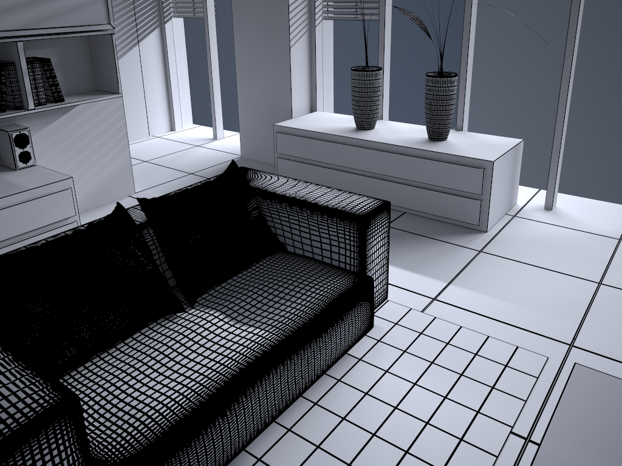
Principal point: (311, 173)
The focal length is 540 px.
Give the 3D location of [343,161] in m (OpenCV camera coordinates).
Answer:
(0.22, -0.08, 3.71)

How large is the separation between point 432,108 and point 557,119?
30.4 inches

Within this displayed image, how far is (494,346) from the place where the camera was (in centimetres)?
219

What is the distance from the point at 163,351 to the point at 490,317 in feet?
4.74

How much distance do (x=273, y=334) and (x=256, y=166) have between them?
112 inches

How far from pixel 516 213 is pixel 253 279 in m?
2.05

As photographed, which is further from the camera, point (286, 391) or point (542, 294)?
point (542, 294)

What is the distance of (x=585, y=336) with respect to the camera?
2248 millimetres

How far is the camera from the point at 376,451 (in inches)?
67.0

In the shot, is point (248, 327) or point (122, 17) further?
point (122, 17)

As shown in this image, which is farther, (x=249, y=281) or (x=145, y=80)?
(x=145, y=80)

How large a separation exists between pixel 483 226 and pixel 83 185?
8.58ft

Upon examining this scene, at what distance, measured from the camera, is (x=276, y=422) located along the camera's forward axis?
1824 millimetres

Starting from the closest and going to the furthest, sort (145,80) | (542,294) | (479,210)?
(542,294)
(479,210)
(145,80)

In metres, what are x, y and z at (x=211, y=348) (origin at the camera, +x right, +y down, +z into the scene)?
(-0.32, 0.57, 1.73)

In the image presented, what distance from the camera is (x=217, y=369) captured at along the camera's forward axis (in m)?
1.62

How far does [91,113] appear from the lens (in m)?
3.57

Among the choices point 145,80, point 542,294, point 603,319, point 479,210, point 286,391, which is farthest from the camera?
point 145,80

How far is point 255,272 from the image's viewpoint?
2.23m

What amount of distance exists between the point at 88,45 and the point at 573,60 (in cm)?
303

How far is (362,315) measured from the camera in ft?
6.84

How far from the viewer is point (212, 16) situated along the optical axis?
5.06m

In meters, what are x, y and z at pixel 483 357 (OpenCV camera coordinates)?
(0.69, 0.73, 2.13)
